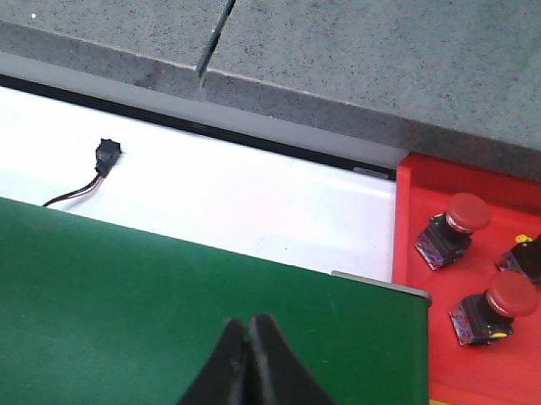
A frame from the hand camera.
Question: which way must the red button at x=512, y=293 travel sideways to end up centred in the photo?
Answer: left

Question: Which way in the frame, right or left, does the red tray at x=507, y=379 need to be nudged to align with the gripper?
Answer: left

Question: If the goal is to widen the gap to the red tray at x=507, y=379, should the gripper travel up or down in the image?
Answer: up

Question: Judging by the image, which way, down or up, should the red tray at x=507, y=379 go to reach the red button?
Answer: up

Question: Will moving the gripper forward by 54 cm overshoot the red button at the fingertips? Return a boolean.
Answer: true

